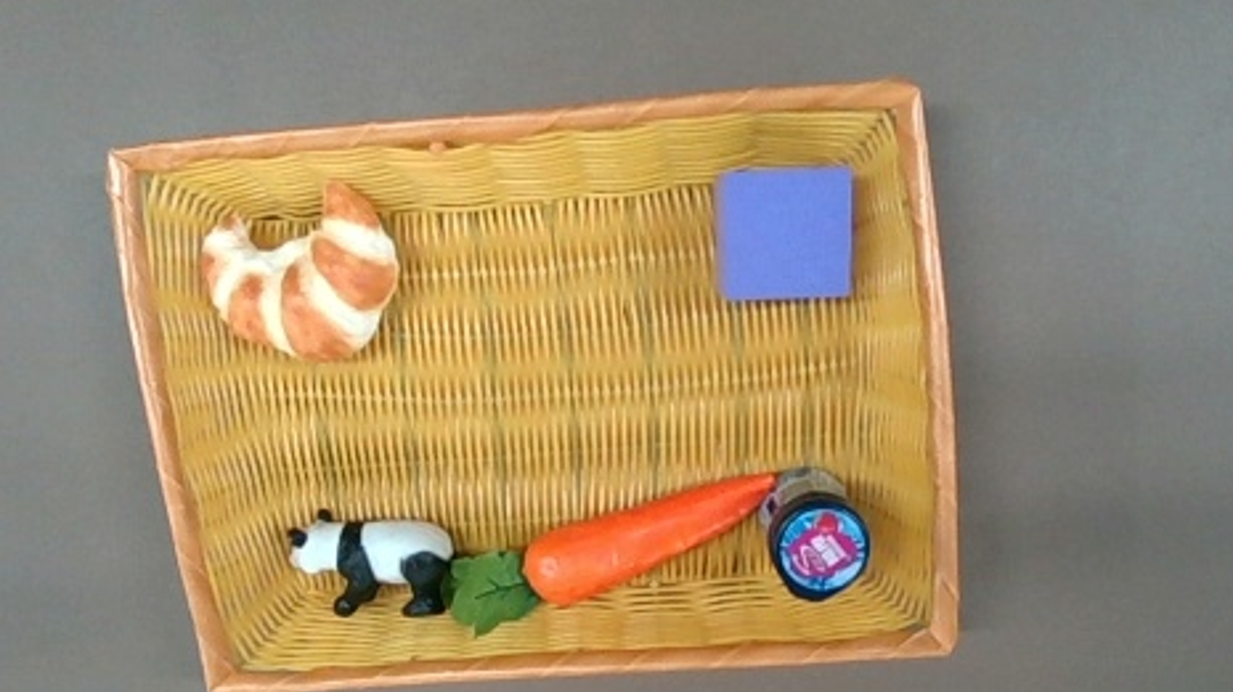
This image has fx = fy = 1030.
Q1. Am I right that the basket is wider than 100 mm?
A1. yep

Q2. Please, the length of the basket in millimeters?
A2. I'd put the basket at 393 mm.

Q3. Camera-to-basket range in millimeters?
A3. Close to 561 mm.

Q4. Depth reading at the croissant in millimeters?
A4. The croissant sits about 511 mm away.

